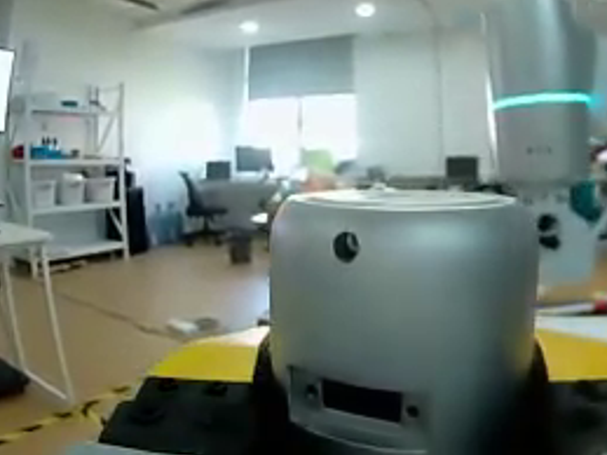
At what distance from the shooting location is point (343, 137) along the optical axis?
217.23 inches

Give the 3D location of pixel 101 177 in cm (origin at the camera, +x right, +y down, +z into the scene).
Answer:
(-214.8, -43.1, 495.8)

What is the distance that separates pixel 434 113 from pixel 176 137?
306.3cm

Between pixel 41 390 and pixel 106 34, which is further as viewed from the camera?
pixel 106 34

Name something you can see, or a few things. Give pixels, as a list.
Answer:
- probe (404, 364)

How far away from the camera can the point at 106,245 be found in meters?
4.857

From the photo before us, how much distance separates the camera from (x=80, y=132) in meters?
4.789

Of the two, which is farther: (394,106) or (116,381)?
(394,106)

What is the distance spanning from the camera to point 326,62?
5.491 m

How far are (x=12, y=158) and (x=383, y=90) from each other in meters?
3.935

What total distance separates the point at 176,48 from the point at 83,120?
1.609 metres

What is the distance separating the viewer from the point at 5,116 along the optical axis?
1890mm

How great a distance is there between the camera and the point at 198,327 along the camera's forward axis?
10.021 ft

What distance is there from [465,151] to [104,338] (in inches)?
155.57

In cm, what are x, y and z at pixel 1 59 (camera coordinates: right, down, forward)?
(-136.3, -62.0, 179.9)

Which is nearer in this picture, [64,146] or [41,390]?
[41,390]

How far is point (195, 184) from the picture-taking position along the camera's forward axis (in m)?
5.916

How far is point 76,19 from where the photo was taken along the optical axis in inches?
177.08
